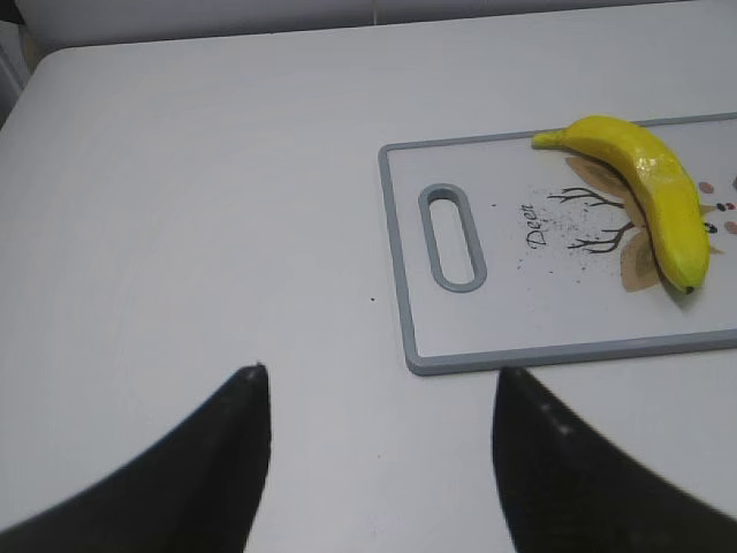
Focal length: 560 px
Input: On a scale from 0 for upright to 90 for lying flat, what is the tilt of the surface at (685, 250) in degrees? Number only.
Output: 81
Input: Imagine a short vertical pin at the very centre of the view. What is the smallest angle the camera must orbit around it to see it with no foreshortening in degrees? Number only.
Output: 53
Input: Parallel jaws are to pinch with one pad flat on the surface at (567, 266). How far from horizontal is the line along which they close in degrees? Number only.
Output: 90
